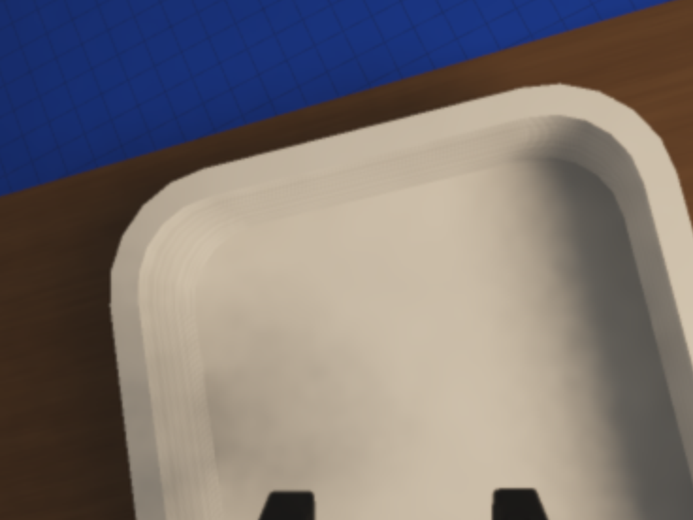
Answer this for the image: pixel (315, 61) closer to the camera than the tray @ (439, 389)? No.
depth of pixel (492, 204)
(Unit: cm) Approx. 18 cm.
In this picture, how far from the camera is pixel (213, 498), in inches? Approx. 7 in.
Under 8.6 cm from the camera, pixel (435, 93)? No.
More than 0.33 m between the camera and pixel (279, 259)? No.
